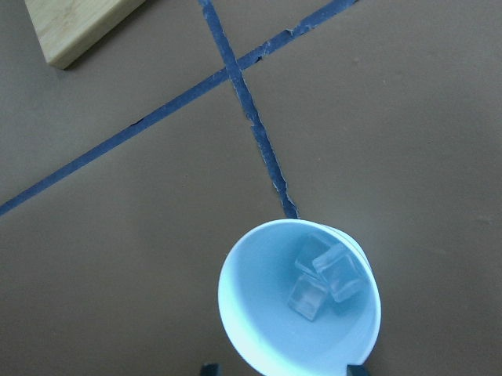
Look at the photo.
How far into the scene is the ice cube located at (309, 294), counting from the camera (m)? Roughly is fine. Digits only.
0.24

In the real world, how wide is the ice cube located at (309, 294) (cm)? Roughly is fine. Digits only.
2

